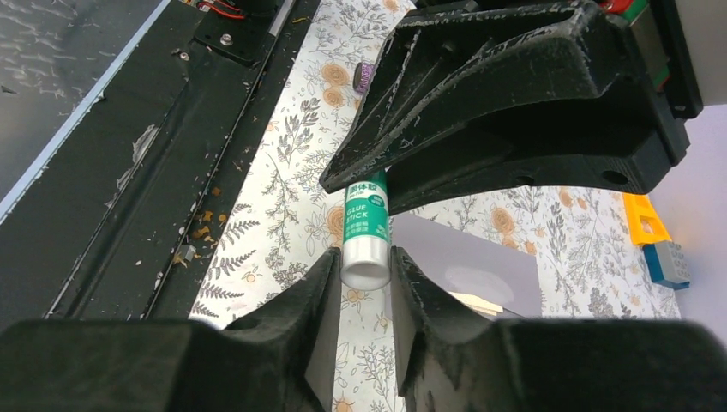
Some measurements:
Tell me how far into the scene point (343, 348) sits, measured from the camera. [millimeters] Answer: 353 mm
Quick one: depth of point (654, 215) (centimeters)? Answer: 66.2 cm
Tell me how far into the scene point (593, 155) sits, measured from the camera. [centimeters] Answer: 11.5 cm
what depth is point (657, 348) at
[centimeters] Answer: 3.1 cm
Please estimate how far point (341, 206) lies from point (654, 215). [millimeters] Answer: 601 mm
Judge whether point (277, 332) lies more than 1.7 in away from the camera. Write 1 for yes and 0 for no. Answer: 1
